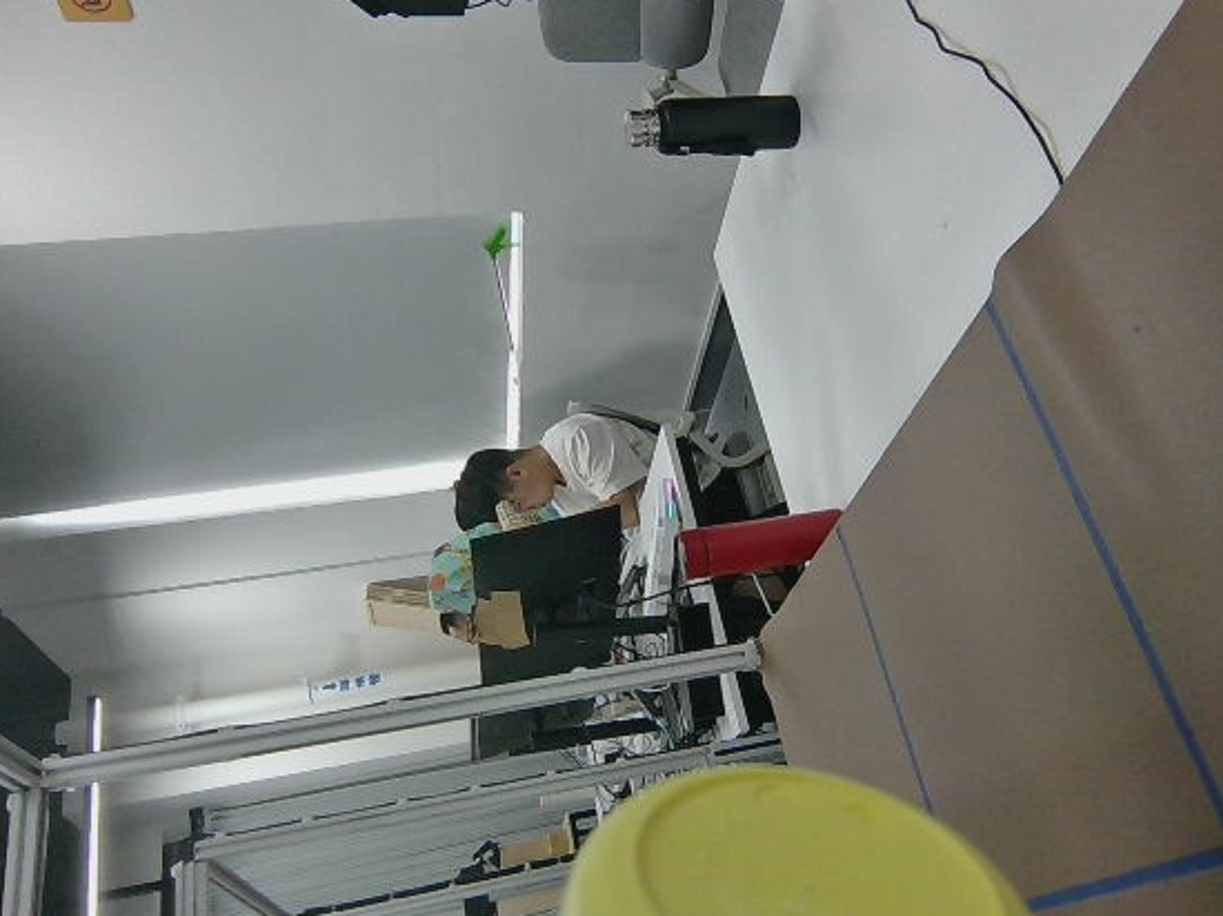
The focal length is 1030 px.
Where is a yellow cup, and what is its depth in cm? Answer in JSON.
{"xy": [766, 894], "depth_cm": 16.3}
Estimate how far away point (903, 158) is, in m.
1.092
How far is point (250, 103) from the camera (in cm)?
272.8
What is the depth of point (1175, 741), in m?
0.633
